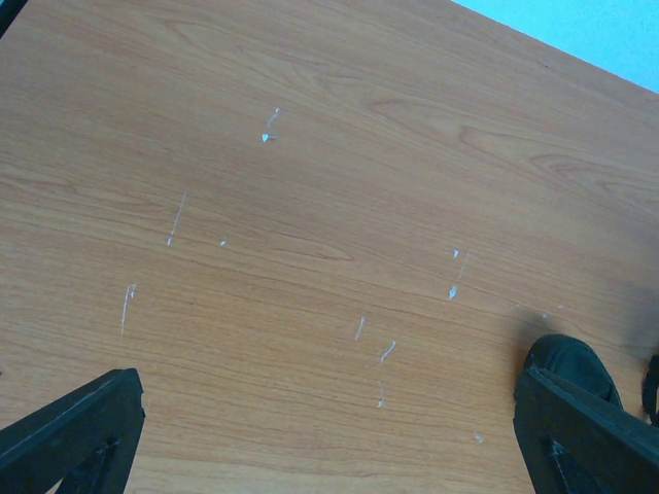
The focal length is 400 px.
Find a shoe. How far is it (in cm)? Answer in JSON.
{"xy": [561, 354], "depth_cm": 32.3}
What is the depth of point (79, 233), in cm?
29.0
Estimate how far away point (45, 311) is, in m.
0.27
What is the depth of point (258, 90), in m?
0.38
